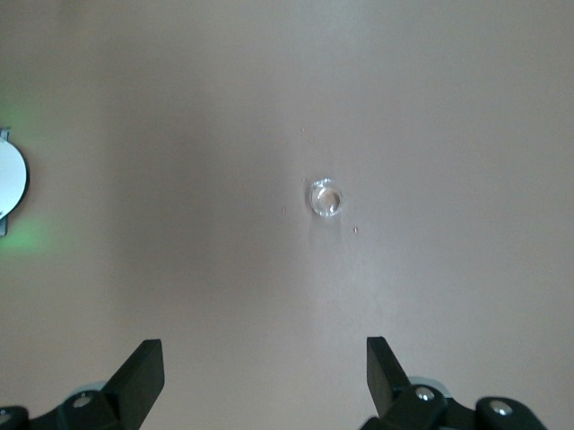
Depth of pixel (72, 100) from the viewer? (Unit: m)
0.602
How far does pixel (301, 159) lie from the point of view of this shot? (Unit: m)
0.555
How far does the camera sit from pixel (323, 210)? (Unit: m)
0.546
